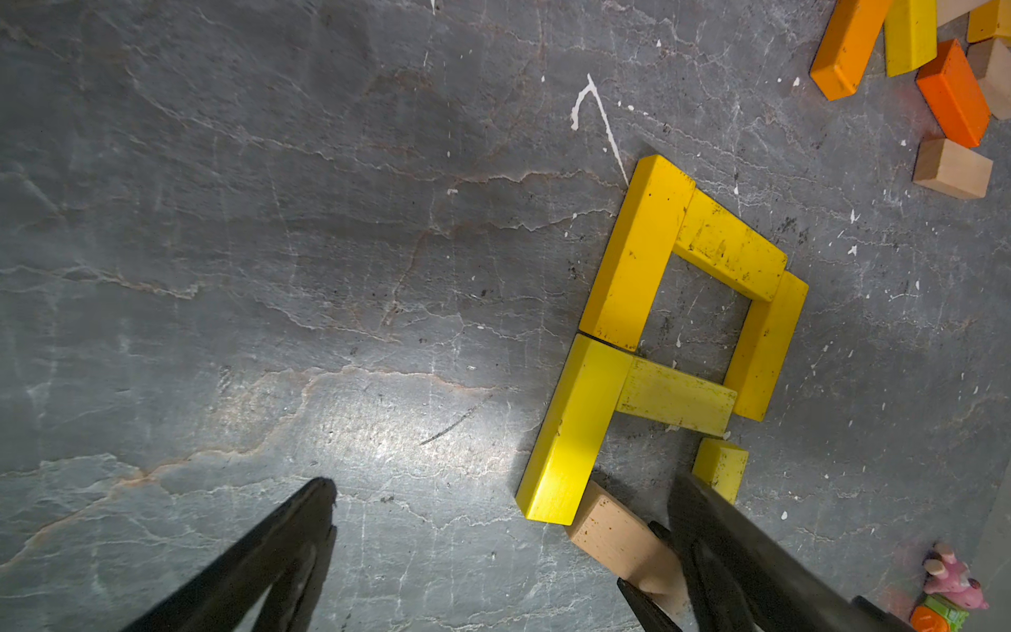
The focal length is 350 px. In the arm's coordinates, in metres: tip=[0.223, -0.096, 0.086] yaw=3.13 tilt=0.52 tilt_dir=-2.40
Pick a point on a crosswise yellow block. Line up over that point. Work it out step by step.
Crosswise yellow block: at (581, 409)
Going straight down, the gripper lands at: (441, 397)
Error right in the image ≈ 0.067 m
Error up in the image ≈ -0.010 m
Image right, in the arm's axes = (cos(yaw), sin(yaw)) = (cos(3.13), sin(3.13)) = (-1.000, 0.012)
Image up, in the arm's axes = (-sin(yaw), cos(yaw)) = (-0.012, -1.000)
Move = error right * image right + error up * image up = 0.067 * (-1.000, 0.012) + (-0.010) * (-0.012, -1.000) = (-0.067, 0.011) m
Goal = tip + move = (0.223, -0.096) + (-0.067, 0.011) = (0.156, -0.085) m
Length of the move = sqrt((-0.067)^2 + 0.011^2) = 0.068 m
Lined up already (within 0.02 m)? 0.068 >= 0.02, so no
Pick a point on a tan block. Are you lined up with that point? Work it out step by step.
Tan block: at (608, 532)
Going straight down, the gripper lands at: (441, 397)
Error right in the image ≈ 0.086 m
Error up in the image ≈ -0.079 m
Image right, in the arm's axes = (cos(yaw), sin(yaw)) = (cos(3.13), sin(3.13)) = (-1.000, 0.012)
Image up, in the arm's axes = (-sin(yaw), cos(yaw)) = (-0.012, -1.000)
Move = error right * image right + error up * image up = 0.086 * (-1.000, 0.012) + (-0.079) * (-0.012, -1.000) = (-0.085, 0.080) m
Goal = tip + move = (0.223, -0.096) + (-0.085, 0.080) = (0.138, -0.016) m
Length of the move = sqrt((-0.085)^2 + 0.080^2) = 0.117 m
Lined up (within 0.02 m)? 0.117 >= 0.02, so no
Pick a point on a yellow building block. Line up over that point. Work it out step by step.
Yellow building block: at (658, 196)
Going straight down, the gripper lands at: (441, 397)
Error right in the image ≈ 0.107 m
Error up in the image ≈ 0.089 m
Image right, in the arm's axes = (cos(yaw), sin(yaw)) = (cos(3.13), sin(3.13)) = (-1.000, 0.012)
Image up, in the arm's axes = (-sin(yaw), cos(yaw)) = (-0.012, -1.000)
Move = error right * image right + error up * image up = 0.107 * (-1.000, 0.012) + 0.089 * (-0.012, -1.000) = (-0.108, -0.088) m
Goal = tip + move = (0.223, -0.096) + (-0.108, -0.088) = (0.115, -0.184) m
Length of the move = sqrt((-0.108)^2 + (-0.088)^2) = 0.139 m
Lined up already (within 0.02 m)? 0.139 >= 0.02, so no
